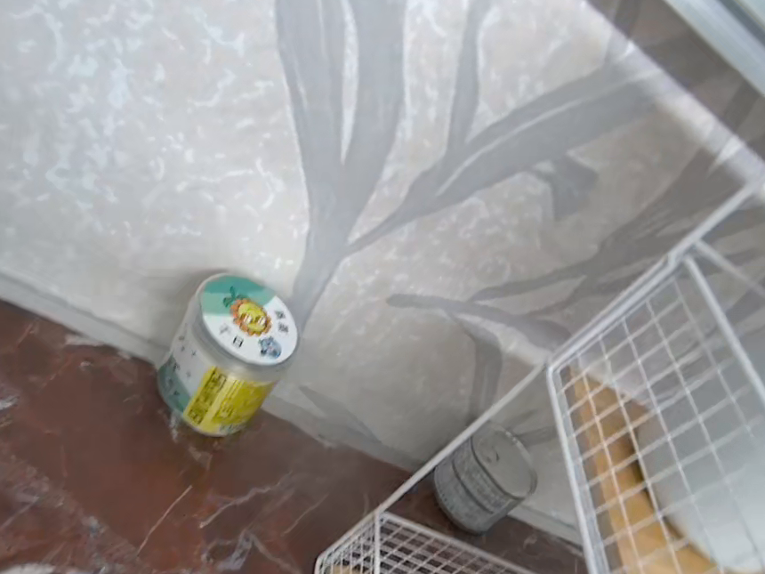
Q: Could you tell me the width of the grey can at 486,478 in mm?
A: 93 mm
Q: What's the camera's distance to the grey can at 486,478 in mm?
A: 520 mm
